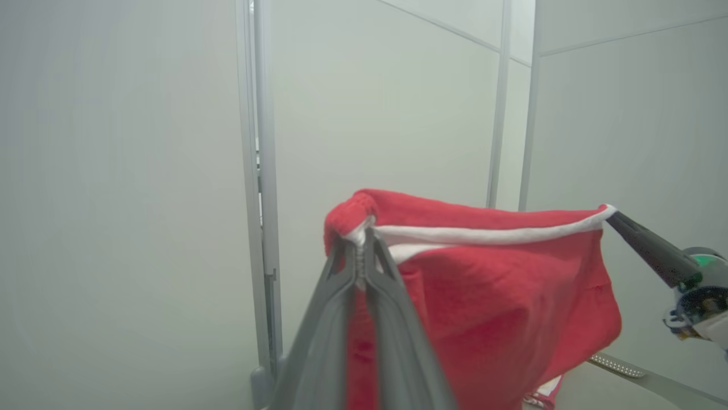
[request] In this picture, how far from the camera is the point at (86, 177)?
1: 48 cm 2: 25 cm
[reply] 1
[request] How far does the camera sit from the point at (569, 114)?
1: 348 cm 2: 87 cm 3: 694 cm 4: 174 cm
[reply] 2
[request] What's the z-distance of the point at (351, 168) from the camera?
1: 46 cm 2: 15 cm 3: 80 cm 4: 26 cm
[reply] 3
[request] Tell me the distance from the camera to the point at (653, 199).
1: 160 cm 2: 73 cm 3: 349 cm
[reply] 2
[request] Estimate the true distance between the point at (653, 199) and the point at (309, 179).
1: 370 cm 2: 187 cm 3: 94 cm 4: 734 cm
[reply] 3
